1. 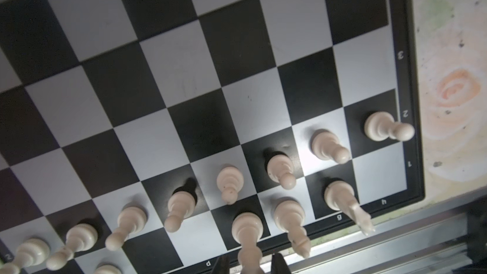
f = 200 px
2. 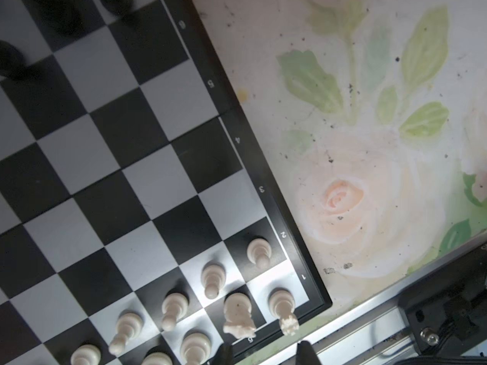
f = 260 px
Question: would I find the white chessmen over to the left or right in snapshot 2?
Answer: Left.

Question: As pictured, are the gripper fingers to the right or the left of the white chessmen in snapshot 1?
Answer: Left.

